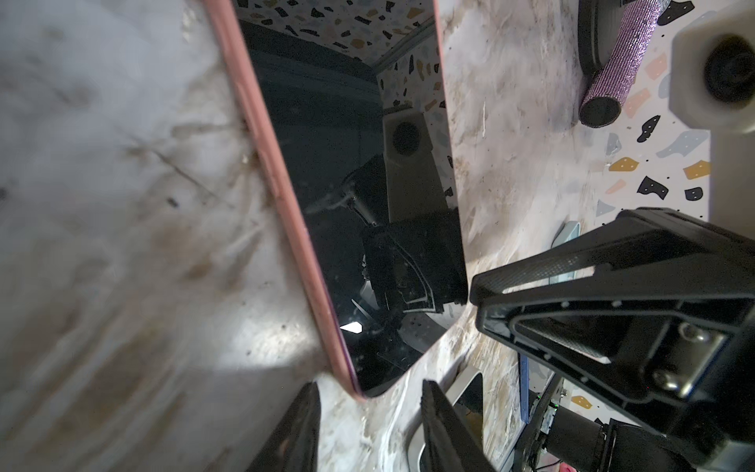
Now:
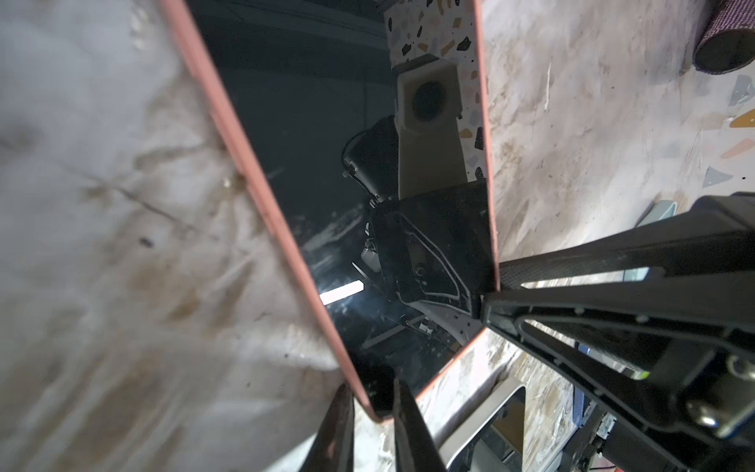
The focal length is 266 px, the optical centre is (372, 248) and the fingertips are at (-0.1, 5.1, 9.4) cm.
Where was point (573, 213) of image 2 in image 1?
[508, 223]
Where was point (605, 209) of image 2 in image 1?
[530, 223]
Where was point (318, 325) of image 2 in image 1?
[311, 300]
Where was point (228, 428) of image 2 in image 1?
[227, 399]
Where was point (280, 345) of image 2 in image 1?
[279, 315]
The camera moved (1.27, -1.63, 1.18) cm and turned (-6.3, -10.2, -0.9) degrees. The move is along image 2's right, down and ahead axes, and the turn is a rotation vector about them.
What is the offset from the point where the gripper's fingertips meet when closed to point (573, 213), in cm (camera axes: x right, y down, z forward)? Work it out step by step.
Match in image 1: (508, 223)
Lens distortion: small
With the camera's turn undone = (508, 223) rotated by (6.3, 10.2, 0.9) degrees = (578, 191)
Disparity in y = 191 - 213 = -22 px
Pixels from centre = 191 - 248 = -57 px
Depth = (focal length * move down - pixels from centre * move ahead) / disparity = (266 * (-1.63) - (-57) * 1.18) / (-22) = (-433.58 - (-67.26)) / (-22) = -366.32 / (-22) = 16.7 cm
Right of the camera: about 12.7 cm
Down from the camera: about -2.0 cm
From the fingertips = (right, down, depth) - fingertips = (12.7, -2.0, 16.7) - (-0.1, 5.1, 9.4) = (12.8, -7.1, 7.3) cm
Is that point where the fingertips would close? no
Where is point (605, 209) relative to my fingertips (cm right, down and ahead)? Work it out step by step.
Match in image 1: (530, 223)
Lens distortion: small
With the camera's turn undone = (530, 223) rotated by (6.3, 10.2, 0.9) degrees = (607, 191)
Disparity in y = 191 - 209 = -18 px
Pixels from centre = 191 - 248 = -57 px
Depth = (focal length * move down - pixels from centre * move ahead) / disparity = (266 * (-1.63) - (-57) * 1.18) / (-18) = (-433.58 - (-67.26)) / (-18) = -366.32 / (-18) = 20.4 cm
Right of the camera: about 18.0 cm
Down from the camera: about -2.8 cm
From the fingertips = (right, down, depth) - fingertips = (18.0, -2.8, 20.4) - (-0.1, 5.1, 9.4) = (18.1, -7.9, 11.0) cm
Is that point where the fingertips would close? no
